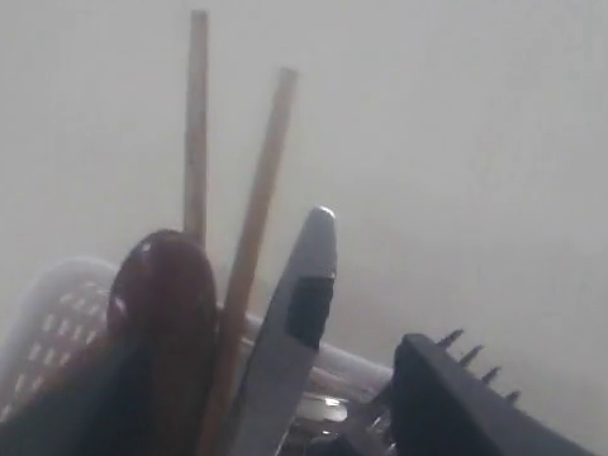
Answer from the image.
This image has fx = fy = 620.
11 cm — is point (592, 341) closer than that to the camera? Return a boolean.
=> false
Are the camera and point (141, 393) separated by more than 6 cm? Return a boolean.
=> true
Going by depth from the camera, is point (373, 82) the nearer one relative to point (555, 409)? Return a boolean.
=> false
